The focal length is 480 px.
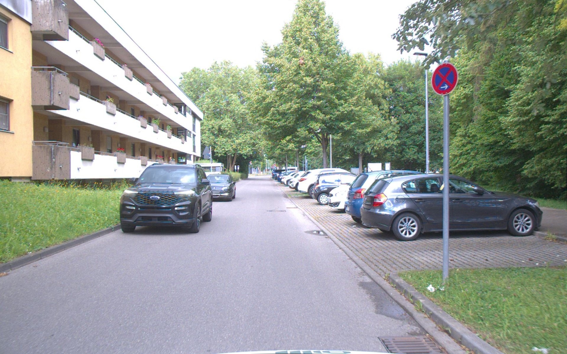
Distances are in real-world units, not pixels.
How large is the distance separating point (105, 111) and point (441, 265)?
2380 cm

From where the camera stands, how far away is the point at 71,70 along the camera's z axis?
25.3 meters

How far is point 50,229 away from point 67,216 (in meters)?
1.62

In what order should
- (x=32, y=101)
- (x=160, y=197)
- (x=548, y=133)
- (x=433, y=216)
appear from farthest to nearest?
1. (x=32, y=101)
2. (x=548, y=133)
3. (x=160, y=197)
4. (x=433, y=216)

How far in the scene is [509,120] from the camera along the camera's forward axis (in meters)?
16.3

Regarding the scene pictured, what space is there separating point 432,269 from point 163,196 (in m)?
7.30

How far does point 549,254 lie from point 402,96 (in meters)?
53.7

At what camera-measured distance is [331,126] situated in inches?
1179

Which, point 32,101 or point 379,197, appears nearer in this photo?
point 379,197

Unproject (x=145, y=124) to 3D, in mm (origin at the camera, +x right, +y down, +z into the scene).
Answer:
(-10814, -3582, 36197)

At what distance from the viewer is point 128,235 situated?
11.8 meters

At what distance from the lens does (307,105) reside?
93.9ft

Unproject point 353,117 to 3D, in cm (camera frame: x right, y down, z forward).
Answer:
(402, -331, 2948)

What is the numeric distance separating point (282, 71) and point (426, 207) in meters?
19.3

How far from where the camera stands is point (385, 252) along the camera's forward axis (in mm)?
9202

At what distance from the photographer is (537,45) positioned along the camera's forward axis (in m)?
6.55

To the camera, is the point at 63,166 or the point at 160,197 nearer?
the point at 160,197

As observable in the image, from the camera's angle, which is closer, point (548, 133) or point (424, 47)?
point (424, 47)

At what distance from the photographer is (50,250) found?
888 centimetres

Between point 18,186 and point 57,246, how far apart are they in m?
7.60

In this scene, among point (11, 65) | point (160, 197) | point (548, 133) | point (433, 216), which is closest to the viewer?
point (433, 216)

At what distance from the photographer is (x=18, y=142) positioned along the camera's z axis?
17.3 metres

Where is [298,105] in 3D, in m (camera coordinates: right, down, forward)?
(0.61, -3.90, 28.24)
